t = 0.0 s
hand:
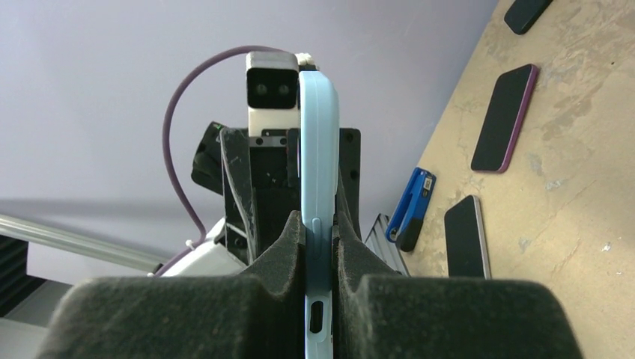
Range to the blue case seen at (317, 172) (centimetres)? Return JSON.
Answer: {"result_cm": 11}
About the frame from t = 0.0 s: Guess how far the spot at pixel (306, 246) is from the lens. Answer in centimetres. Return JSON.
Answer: {"result_cm": 10}
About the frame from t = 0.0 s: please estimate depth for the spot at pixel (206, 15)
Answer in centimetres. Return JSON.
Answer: {"result_cm": 58}
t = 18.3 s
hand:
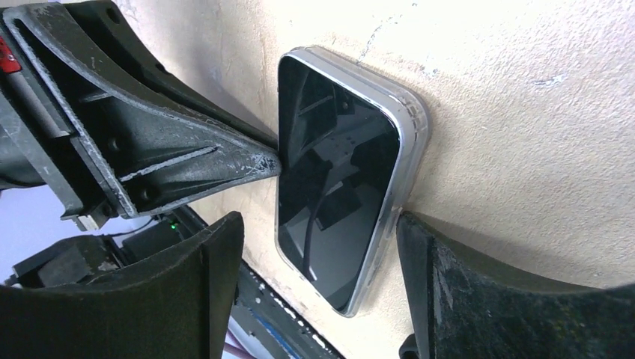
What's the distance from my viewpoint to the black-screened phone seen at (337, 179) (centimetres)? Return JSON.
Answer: {"result_cm": 15}
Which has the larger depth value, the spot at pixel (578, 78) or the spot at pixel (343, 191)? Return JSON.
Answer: {"result": "spot at pixel (343, 191)"}
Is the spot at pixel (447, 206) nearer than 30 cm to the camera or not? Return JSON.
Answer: {"result": true}
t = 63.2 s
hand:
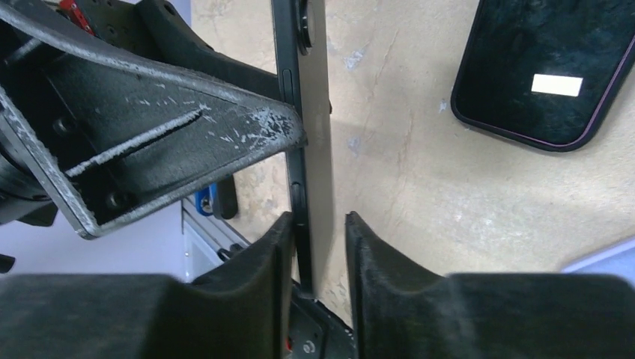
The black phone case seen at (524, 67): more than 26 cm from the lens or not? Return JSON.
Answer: {"result": false}
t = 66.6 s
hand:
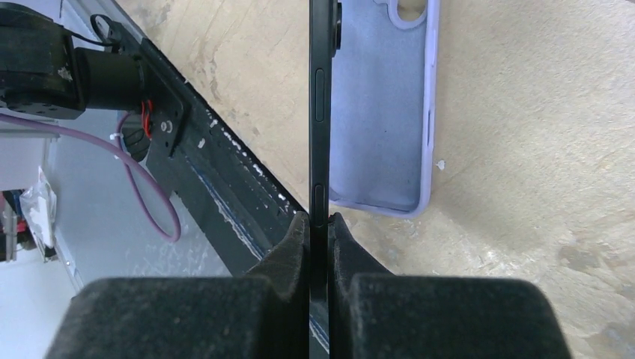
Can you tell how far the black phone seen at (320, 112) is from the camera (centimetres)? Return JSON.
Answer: {"result_cm": 12}
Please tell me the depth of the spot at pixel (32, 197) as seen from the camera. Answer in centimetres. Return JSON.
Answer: {"result_cm": 66}
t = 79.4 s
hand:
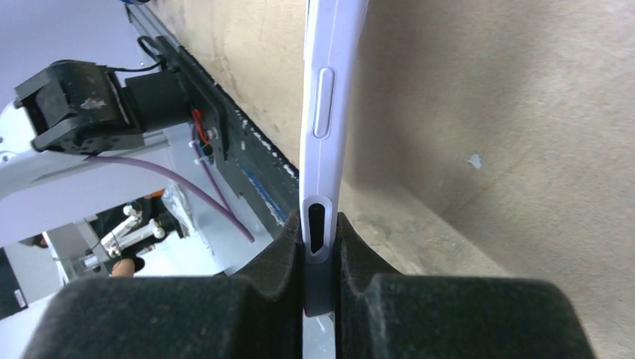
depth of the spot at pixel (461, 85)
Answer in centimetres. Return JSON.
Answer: {"result_cm": 11}
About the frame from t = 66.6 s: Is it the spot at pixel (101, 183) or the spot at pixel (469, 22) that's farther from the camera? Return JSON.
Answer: {"result": "spot at pixel (101, 183)"}
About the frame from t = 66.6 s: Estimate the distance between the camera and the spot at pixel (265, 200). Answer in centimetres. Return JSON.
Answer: {"result_cm": 29}
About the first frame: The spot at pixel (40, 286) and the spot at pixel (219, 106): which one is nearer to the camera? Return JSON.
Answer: {"result": "spot at pixel (219, 106)"}
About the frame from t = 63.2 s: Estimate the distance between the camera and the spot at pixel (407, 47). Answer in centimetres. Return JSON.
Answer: {"result_cm": 23}
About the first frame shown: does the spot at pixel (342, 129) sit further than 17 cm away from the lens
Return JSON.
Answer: {"result": true}
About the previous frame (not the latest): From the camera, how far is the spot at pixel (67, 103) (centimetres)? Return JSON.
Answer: {"result_cm": 31}
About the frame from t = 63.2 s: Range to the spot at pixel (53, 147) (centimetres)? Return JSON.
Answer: {"result_cm": 11}
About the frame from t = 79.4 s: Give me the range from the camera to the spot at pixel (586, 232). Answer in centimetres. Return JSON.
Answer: {"result_cm": 10}
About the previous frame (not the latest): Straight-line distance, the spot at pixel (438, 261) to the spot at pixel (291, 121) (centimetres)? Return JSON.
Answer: {"result_cm": 15}
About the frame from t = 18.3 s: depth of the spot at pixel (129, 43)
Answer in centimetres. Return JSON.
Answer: {"result_cm": 16}
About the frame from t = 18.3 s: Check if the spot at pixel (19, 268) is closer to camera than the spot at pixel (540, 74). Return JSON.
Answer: {"result": false}
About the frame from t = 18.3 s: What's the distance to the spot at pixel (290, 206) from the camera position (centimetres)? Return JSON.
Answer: {"result_cm": 19}
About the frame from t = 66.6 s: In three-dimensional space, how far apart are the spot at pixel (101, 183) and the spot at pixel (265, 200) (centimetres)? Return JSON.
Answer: {"result_cm": 37}
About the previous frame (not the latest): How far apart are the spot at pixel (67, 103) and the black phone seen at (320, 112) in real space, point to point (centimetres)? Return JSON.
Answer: {"result_cm": 31}
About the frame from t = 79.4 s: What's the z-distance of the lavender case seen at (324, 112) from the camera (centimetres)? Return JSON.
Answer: {"result_cm": 8}
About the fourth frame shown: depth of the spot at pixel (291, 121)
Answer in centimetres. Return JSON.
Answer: {"result_cm": 26}
